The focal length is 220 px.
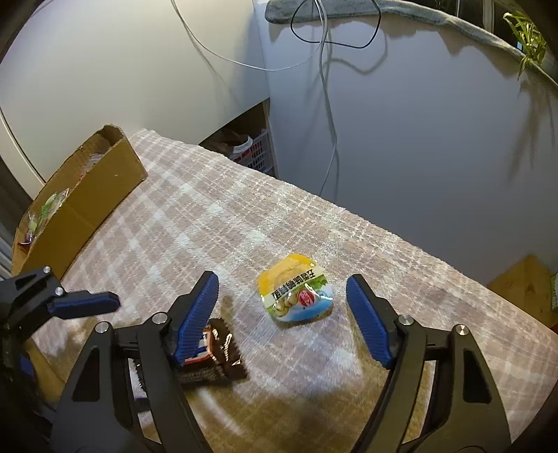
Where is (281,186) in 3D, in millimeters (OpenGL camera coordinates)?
(1, 30, -188)

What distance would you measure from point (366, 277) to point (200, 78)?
511 millimetres

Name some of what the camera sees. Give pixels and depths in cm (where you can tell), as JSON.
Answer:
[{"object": "bar", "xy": [223, 352], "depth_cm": 10.0}, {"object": "cardboard box", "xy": [94, 187]}, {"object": "plastic basket", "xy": [255, 153], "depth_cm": 71.4}, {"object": "yellow snack packet", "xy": [296, 296], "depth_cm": 11.3}]

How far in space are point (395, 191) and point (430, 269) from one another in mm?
501

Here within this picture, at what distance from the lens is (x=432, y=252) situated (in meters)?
0.598

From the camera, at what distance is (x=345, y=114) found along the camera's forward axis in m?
0.494

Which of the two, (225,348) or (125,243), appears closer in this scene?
(225,348)

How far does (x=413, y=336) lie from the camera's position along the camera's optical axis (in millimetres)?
59

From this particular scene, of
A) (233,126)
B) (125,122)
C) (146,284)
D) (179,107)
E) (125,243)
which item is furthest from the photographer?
(233,126)

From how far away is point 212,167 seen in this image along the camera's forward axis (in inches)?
8.40

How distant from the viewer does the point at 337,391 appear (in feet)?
0.300

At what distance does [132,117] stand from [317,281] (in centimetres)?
44.5

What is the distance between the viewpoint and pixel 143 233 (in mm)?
176

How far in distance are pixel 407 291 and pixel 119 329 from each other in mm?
162

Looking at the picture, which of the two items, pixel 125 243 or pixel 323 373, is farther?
pixel 125 243

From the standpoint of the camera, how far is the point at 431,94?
12.03 inches

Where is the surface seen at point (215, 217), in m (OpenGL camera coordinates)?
(-0.055, 0.003, -0.175)

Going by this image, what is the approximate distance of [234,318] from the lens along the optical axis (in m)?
0.126
